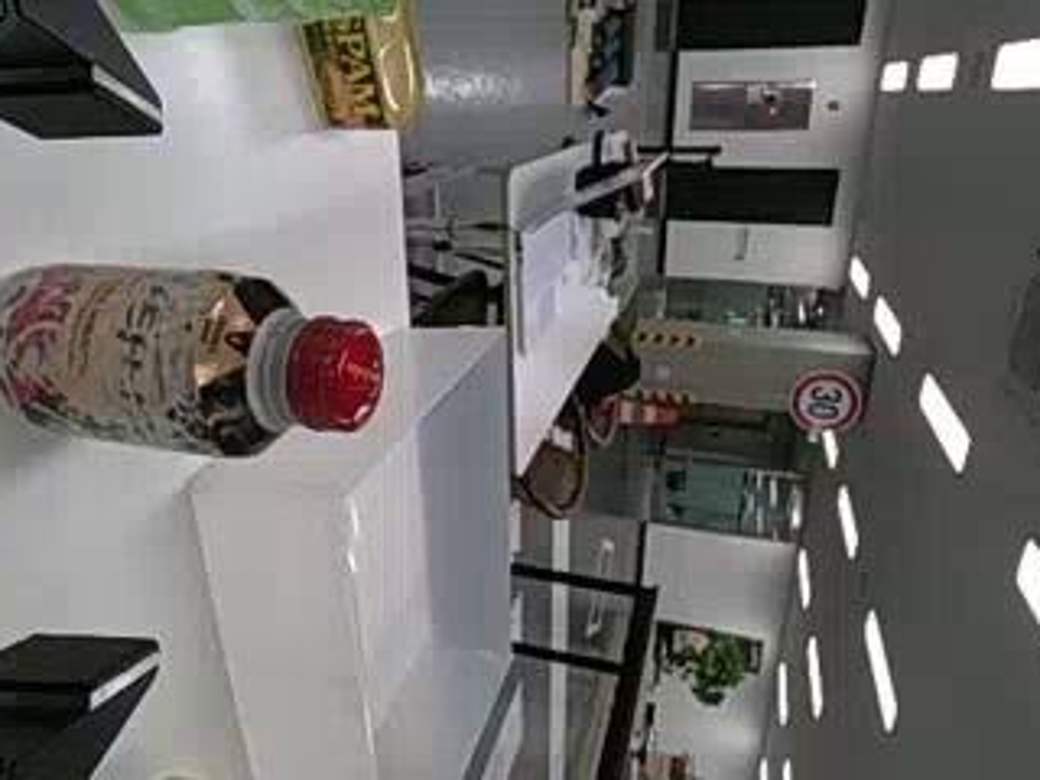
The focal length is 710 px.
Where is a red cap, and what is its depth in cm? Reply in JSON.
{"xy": [336, 349], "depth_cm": 22.2}
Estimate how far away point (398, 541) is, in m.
0.606
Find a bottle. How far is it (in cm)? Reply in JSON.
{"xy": [173, 362], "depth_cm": 21.7}
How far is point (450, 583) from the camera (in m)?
0.662
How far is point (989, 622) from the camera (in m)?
4.104
